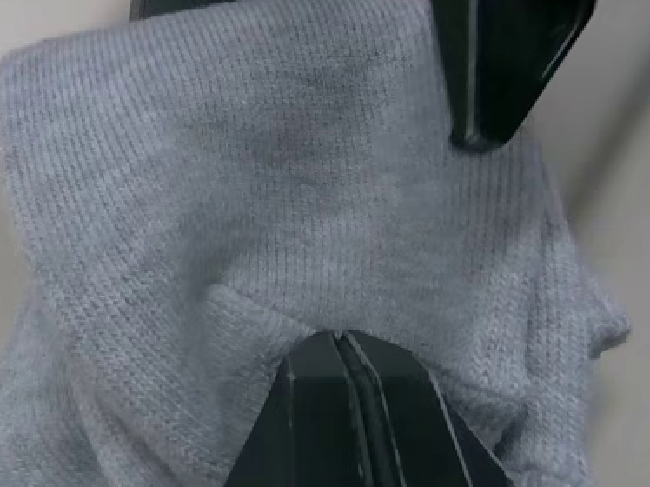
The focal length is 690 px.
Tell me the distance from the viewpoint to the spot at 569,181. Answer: 4.9 in.
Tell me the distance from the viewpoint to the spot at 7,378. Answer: 3.7 in.
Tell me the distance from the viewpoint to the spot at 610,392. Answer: 3.9 in.
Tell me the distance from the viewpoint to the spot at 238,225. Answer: 4.1 in.
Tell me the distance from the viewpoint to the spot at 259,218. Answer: 4.2 in.
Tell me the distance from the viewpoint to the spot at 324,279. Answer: 4.1 in.
